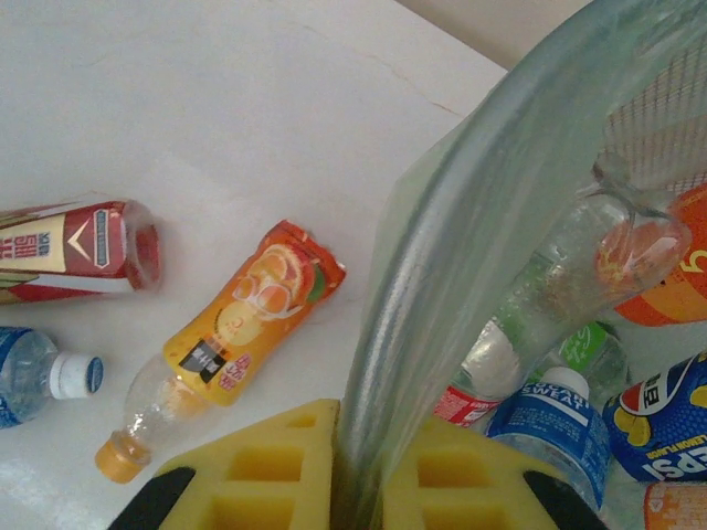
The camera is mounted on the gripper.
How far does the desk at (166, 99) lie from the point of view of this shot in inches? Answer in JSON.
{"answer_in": 14.2}
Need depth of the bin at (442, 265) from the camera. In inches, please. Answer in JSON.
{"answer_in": 2.4}
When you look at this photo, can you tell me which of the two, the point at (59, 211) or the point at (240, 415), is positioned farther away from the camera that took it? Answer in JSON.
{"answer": "point at (240, 415)"}
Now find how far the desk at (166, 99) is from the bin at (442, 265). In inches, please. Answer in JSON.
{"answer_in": 14.6}
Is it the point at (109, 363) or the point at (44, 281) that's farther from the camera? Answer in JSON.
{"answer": "point at (109, 363)"}
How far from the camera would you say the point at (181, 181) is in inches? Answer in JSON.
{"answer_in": 13.9}
